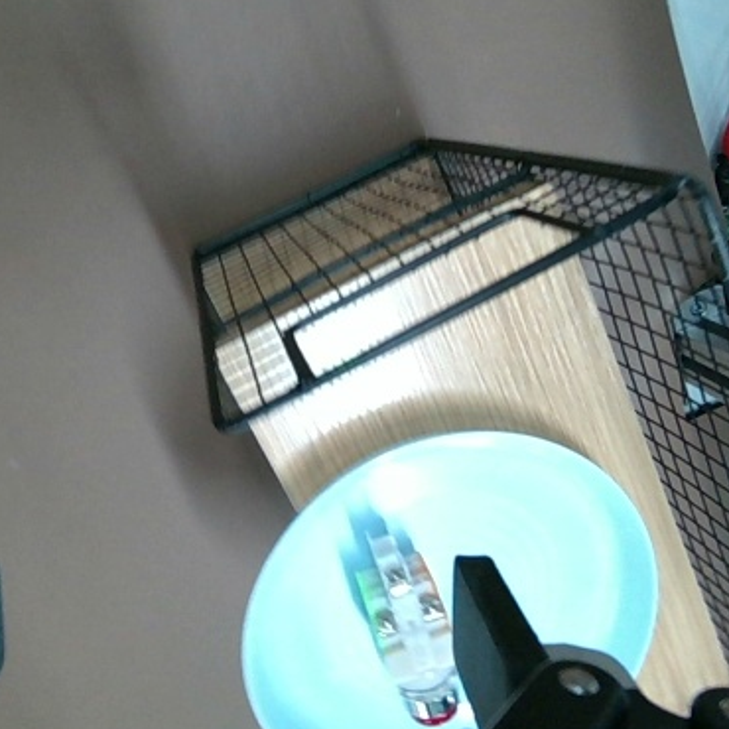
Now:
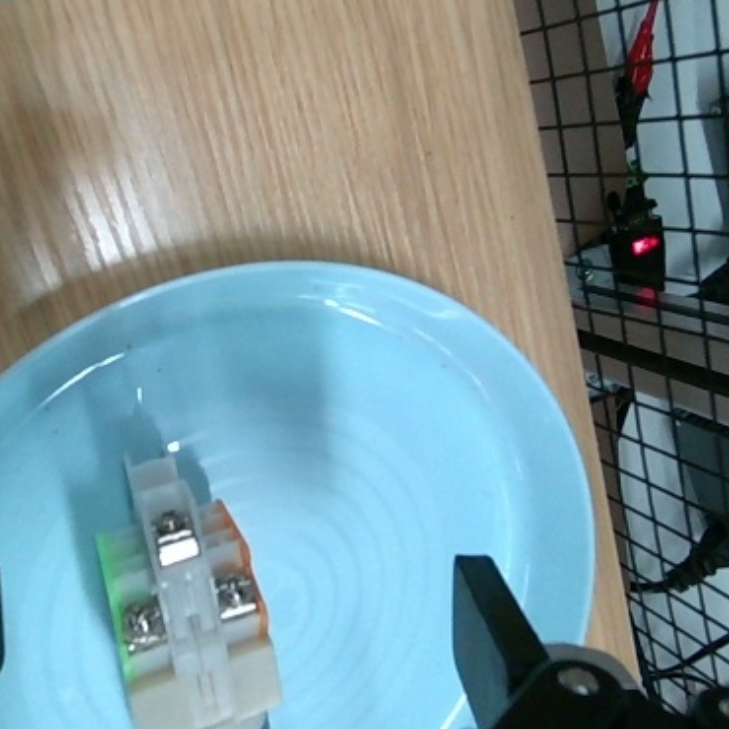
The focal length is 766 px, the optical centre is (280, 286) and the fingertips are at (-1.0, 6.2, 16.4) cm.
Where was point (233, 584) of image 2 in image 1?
[430, 603]
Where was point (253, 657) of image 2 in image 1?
[443, 638]
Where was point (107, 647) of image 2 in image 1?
[369, 632]
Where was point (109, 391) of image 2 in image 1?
[357, 504]
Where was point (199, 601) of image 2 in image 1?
[413, 613]
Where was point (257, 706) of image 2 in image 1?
[447, 662]
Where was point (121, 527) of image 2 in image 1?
[368, 569]
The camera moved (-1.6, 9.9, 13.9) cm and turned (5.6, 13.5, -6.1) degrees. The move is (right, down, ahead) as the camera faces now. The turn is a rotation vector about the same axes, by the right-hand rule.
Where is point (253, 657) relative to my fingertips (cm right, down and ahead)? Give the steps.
Same point in image 1: (443, 638)
Lens distortion: too large to triangulate
Depth by eye ≈ 15.8 cm
Right of the camera = (x − centre x) × depth ÷ focal length = (253 − 280) × 15.8 ÷ 766 = -0.6 cm
Down from the camera = (y − centre y) × depth ÷ focal length = (657 − 286) × 15.8 ÷ 766 = 7.7 cm
From the fingertips = (right, down, depth) − fingertips = (-0.6, 7.7, 15.8) − (-1.0, 6.2, 16.4) = (0.4, 1.5, -0.6) cm
Between the fingers? maybe
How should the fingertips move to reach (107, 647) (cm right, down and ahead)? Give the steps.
Same point in image 1: (369, 632)
Lens distortion: too large to triangulate
Depth by eye ≈ 18.4 cm
Right of the camera = (x − centre x) × depth ÷ focal length = (107 − 280) × 18.4 ÷ 766 = -4.2 cm
Down from the camera = (y − centre y) × depth ÷ focal length = (647 − 286) × 18.4 ÷ 766 = 8.7 cm
From the fingertips = (right, down, depth) − fingertips = (-4.2, 8.7, 18.4) − (-1.0, 6.2, 16.4) = (-3.2, 2.5, 2.0) cm
Between the fingers? no
